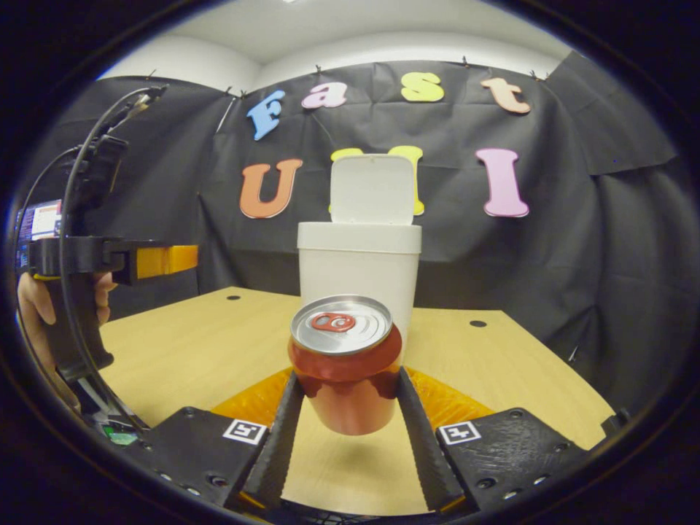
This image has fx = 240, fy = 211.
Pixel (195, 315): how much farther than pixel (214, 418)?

Roughly 0.531 m

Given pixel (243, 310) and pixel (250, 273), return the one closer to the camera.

Pixel (243, 310)

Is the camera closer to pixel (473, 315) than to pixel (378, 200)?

Nope

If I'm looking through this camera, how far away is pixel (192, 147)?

Roughly 0.852 m

